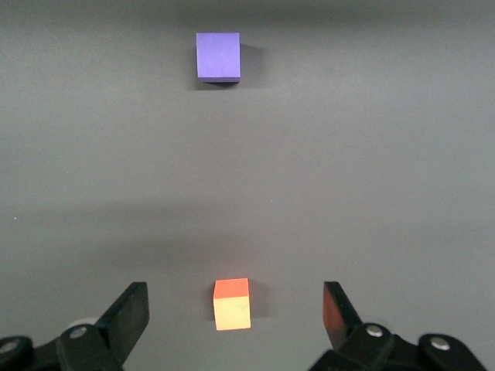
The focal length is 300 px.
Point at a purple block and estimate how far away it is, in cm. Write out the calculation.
Position in the image: (217, 49)
Endpoints: (196, 57), (239, 57)
Size in pixels = 239 - 196 = 43 px
Actual size ~ 6.1 cm
Depth = focal length * actual size / size in pixels = 300 * 6.1 / 43 = 42.6 cm
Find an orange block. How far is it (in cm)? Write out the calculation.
Position in the image: (230, 295)
Endpoints: (230, 279), (232, 328)
Size in pixels = sqrt((232 - 230)**2 + (328 - 279)**2) = 49 px
Actual size ~ 8.4 cm
Depth = focal length * actual size / size in pixels = 300 * 8.4 / 49 = 51.4 cm
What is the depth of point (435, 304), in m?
0.592
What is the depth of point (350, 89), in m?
0.498
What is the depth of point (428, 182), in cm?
53.7
